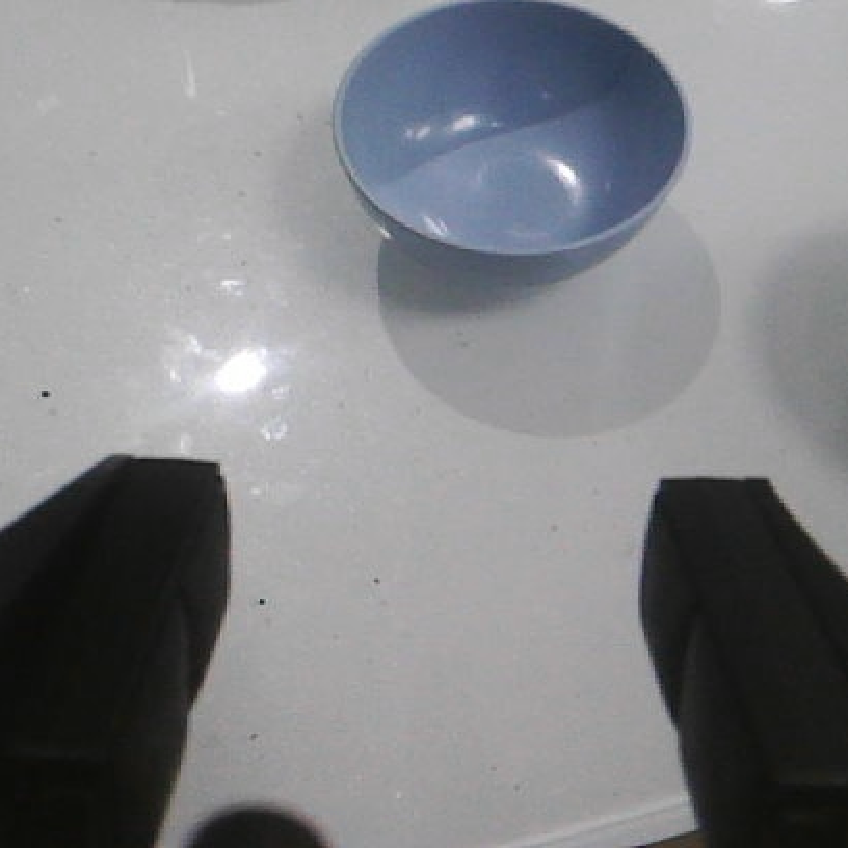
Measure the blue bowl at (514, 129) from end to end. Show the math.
True size ≈ 13.0 cm
Edge pixels: (335, 105), (676, 166)
Size in pixels = √((676 − 335)² + (166 − 105)²) = 346 px
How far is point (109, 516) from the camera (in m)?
0.101
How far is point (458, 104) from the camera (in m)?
0.437
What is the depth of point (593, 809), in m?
0.302
